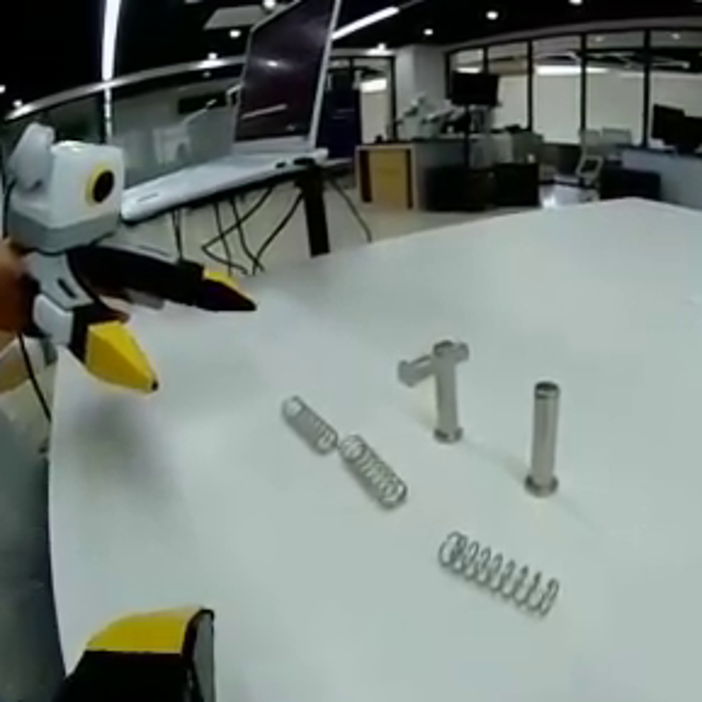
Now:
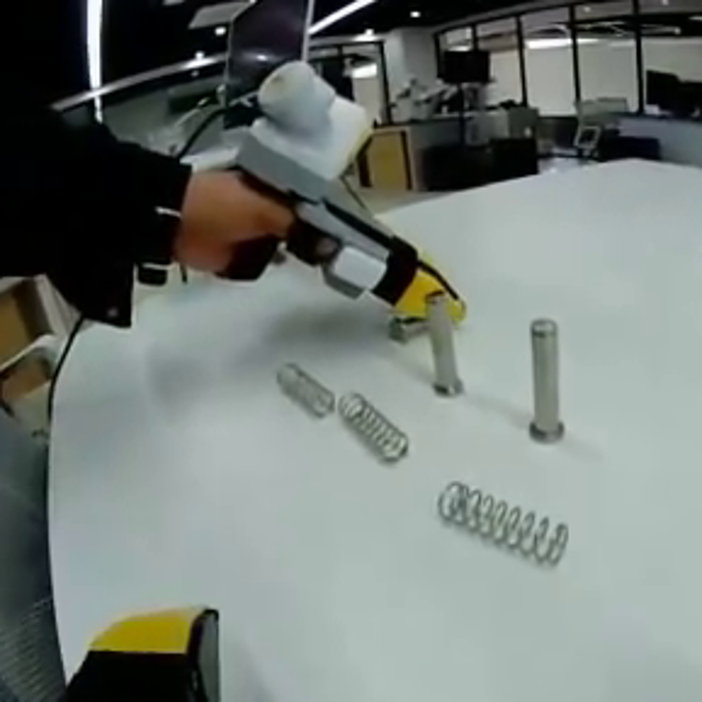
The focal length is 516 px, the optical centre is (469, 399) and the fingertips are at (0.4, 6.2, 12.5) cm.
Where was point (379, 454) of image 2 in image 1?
[378, 499]
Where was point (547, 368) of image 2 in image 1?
[547, 427]
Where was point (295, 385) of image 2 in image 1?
[298, 418]
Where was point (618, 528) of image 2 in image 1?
[608, 581]
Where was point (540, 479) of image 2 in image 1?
[534, 533]
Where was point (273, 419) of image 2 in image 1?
[276, 453]
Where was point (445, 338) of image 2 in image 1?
[450, 387]
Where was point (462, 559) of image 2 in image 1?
[456, 608]
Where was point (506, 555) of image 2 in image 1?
[499, 604]
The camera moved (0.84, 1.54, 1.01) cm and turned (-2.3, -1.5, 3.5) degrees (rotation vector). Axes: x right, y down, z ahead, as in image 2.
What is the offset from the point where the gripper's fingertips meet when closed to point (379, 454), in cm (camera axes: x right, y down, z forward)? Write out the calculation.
Same point in image 1: (378, 499)
Lens distortion: small
Corrected for the turn = (378, 499) rotated by (2.3, 1.5, -3.5) degrees = (398, 482)
Shift in y = 482 − 454 = 28 px
Pixels from centre = 482 − 399 = 83 px
Depth = (focal length × move down − pixels from centre × move ahead) / shift = (516 × 1.54 − 83 × 1.01) / 28 = (794.64 − 83.83) / 28 = 710.81 / 28 = 25.4 cm
Right of the camera = (x − centre x) × depth / focal length = (379 − 469) × 25.4 / 516 = -4.4 cm
Down from the camera = (y − centre y) × depth / focal length = (454 − 399) × 25.4 / 516 = 2.7 cm
Offset = (right, down, depth) − fingertips = (-4.4, 2.7, 25.4) − (0.4, 6.2, 12.5) = (-4.8, -3.5, 12.9) cm
Between the fingers? no
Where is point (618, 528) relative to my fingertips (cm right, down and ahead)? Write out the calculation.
Same point in image 1: (608, 581)
Lens distortion: too large to triangulate
Depth ≈ 19.2 cm
Right of the camera ≈ 5.8 cm
Down from the camera ≈ 5.1 cm
Offset = (right, down, depth) − fingertips = (5.8, 5.1, 19.2) − (0.4, 6.2, 12.5) = (5.4, -1.1, 6.7) cm
Between the fingers? no
